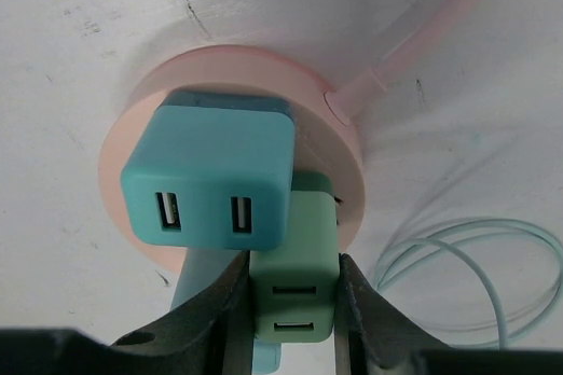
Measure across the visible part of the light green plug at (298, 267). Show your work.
Actual span ≈ 2.5 cm
Endpoints: (249, 270), (337, 265)
Span in pixels = √((337 − 249)² + (270 − 265)²) = 88 px
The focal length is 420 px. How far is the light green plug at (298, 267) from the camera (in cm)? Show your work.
Distance = focal length × actual span ÷ span in pixels = 420 × 2.5 ÷ 88 = 11.9 cm
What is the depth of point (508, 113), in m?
0.17
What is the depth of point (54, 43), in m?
0.15
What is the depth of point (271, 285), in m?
0.12
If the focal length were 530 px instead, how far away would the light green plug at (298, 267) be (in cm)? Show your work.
Distance = focal length × actual span ÷ span in pixels = 530 × 2.5 ÷ 88 = 15.1 cm
